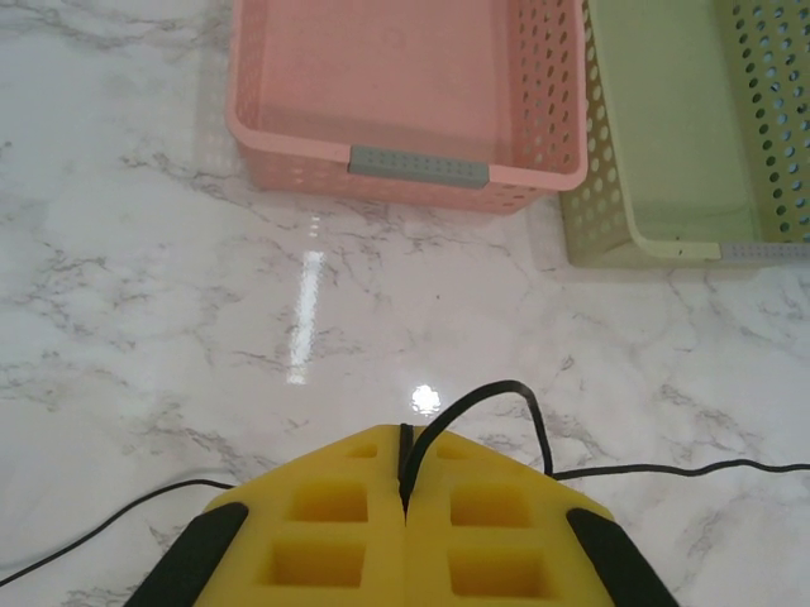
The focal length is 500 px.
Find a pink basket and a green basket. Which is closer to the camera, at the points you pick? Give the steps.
Pink basket: at (418, 101), depth: about 37.0 cm
Green basket: at (699, 132), depth: about 42.9 cm
Compare the depths: 37.0 < 42.9
Closer to the camera: pink basket
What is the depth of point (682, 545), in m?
0.353
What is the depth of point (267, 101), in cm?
34.1
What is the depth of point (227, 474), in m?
0.294
